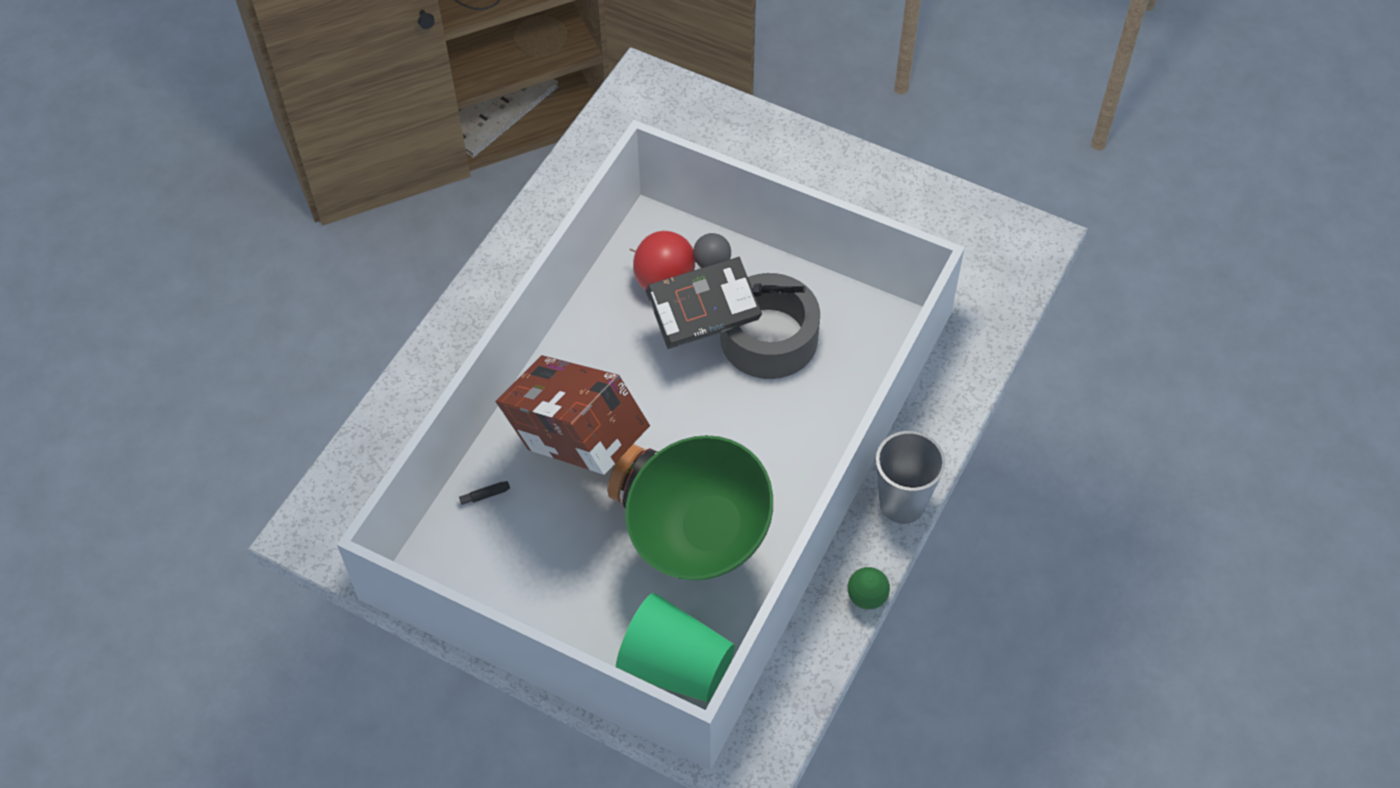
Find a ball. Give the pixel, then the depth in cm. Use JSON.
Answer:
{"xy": [711, 250], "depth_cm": 188.3}

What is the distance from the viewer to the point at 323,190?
3.000 metres

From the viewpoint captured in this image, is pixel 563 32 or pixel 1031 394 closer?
pixel 1031 394

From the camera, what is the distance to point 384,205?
10.169ft

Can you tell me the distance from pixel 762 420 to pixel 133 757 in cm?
124.8

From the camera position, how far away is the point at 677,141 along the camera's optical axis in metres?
1.910

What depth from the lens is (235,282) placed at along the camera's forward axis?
3009 millimetres

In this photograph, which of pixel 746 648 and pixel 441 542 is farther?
pixel 441 542

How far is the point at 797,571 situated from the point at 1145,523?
1248 mm

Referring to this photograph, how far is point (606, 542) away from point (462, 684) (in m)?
0.914

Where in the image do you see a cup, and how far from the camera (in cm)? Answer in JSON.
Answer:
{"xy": [910, 470], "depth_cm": 178.7}

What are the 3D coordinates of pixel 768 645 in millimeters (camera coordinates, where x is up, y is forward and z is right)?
(-244, 1668, 67)

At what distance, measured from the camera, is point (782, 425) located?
184.7 cm

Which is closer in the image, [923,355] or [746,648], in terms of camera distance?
[746,648]

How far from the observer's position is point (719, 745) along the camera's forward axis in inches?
64.33

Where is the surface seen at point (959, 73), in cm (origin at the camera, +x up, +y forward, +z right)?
(60.8, 326.1, 49.3)

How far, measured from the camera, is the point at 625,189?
6.447ft

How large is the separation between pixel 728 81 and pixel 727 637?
1451 mm

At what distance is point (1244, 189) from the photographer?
310.5 cm
